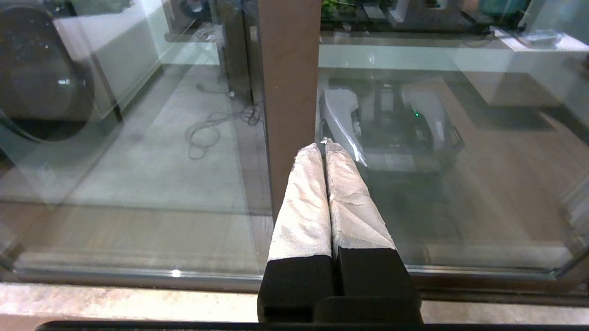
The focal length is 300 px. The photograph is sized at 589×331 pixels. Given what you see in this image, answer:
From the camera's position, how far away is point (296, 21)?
0.336m

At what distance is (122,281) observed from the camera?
916mm

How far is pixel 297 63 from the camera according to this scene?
37.6 cm

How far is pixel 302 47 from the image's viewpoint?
1.183ft

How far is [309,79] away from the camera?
393mm

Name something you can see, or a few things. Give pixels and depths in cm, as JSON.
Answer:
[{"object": "bottom track", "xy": [137, 276], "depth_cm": 90.9}]

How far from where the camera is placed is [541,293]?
2.931 ft
